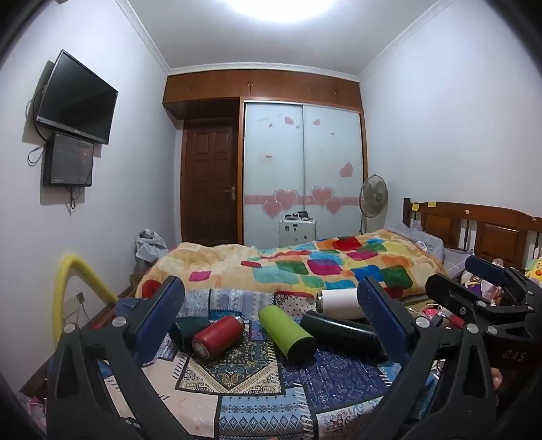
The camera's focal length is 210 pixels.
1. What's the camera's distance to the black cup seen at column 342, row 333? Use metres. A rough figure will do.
0.35 m
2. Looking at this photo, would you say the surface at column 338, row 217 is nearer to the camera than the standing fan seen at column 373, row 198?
no
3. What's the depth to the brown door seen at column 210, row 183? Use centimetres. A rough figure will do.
283 cm
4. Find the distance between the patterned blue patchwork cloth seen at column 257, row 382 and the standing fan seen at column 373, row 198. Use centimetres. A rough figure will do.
195 cm
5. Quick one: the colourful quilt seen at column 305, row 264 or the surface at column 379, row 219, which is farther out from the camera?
the surface at column 379, row 219
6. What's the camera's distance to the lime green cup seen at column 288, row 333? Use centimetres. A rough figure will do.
35 cm
